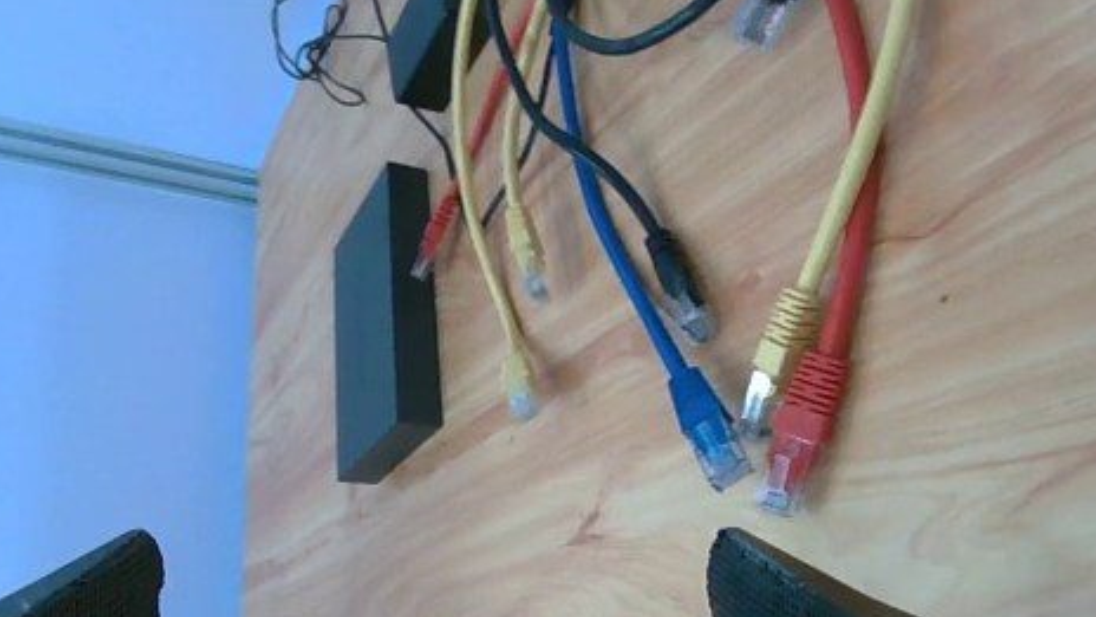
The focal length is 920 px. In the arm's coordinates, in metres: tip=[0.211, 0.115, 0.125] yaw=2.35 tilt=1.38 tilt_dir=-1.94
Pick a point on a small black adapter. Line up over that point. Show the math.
Small black adapter: pixel (383, 303)
Spot straight below the gripper: (942, 577)
Error right in the picture ≈ -0.282 m
Error up in the picture ≈ 0.164 m
Picture right, in the arm's axes = (cos(yaw), sin(yaw)) = (cos(2.35), sin(2.35)) = (-0.703, 0.711)
Picture up, in the arm's axes = (-sin(yaw), cos(yaw)) = (-0.711, -0.703)
Move = error right * picture right + error up * picture up = -0.282 * (-0.703, 0.711) + 0.164 * (-0.711, -0.703) = (0.082, -0.316) m
Target = tip + move = (0.211, 0.115) + (0.082, -0.316) = (0.293, -0.201) m
Distance to move = sqrt(0.082^2 + (-0.316)^2) = 0.326 m
Lined up before the move (within 0.02 m)? 0.326 >= 0.02, so no
